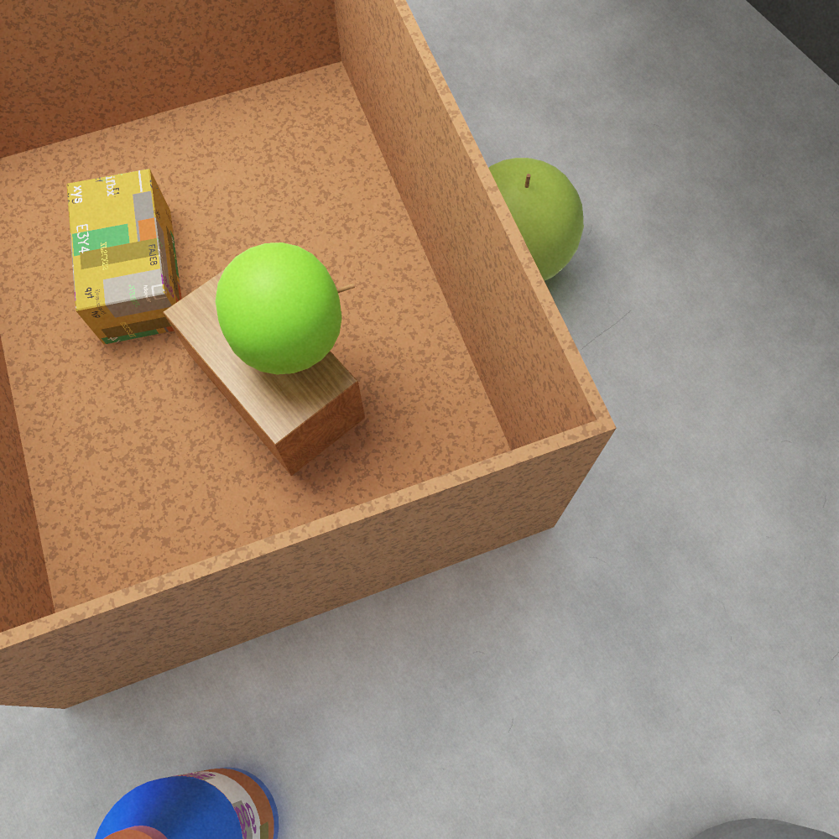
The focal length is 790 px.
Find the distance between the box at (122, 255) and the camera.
approximately 49.8 centimetres
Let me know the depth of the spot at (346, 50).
approximately 58.0 centimetres
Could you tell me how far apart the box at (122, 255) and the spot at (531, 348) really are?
approximately 27.5 centimetres
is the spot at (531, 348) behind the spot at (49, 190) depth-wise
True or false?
false
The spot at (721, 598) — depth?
approximately 46.7 centimetres
